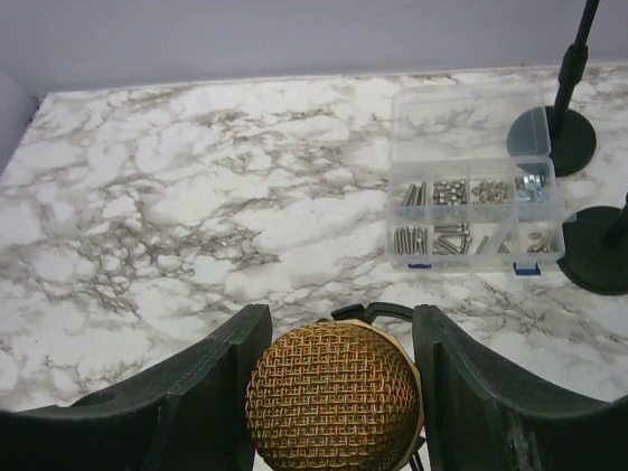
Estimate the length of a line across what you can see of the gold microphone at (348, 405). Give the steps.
True size ~ 4.6 cm
Opposite edges: (246, 415), (421, 399)
Apparent size = sqrt((421 - 246)**2 + (415 - 399)**2) = 176 px
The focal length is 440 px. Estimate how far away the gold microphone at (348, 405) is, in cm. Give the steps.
Distance from the camera = focal length * true size / apparent size = 440 * 4.6 / 176 = 11.5 cm
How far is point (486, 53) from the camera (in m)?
0.64
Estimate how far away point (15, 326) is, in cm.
61.1
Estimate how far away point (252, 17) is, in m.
0.64
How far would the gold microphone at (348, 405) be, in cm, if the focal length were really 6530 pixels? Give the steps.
Distance from the camera = focal length * true size / apparent size = 6530 * 4.6 / 176 = 170.7 cm
